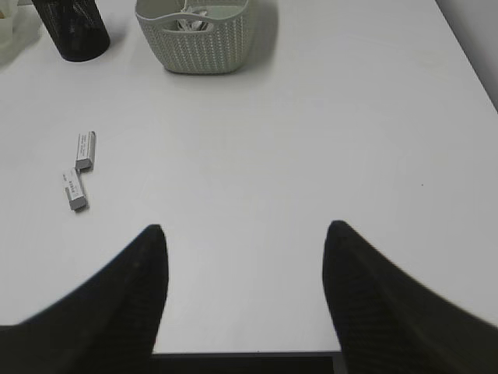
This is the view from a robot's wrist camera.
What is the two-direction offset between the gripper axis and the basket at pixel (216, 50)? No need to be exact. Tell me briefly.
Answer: Move 31 millimeters left and 13 millimeters up.
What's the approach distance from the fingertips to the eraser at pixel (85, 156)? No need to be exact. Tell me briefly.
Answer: Around 314 millimeters to go.
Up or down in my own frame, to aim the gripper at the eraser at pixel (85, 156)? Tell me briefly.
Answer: It's down in the gripper's frame.
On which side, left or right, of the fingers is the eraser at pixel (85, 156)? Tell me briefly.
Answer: Looks like left.
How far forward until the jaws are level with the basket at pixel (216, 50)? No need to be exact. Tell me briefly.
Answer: 412 millimeters from the fingertips.
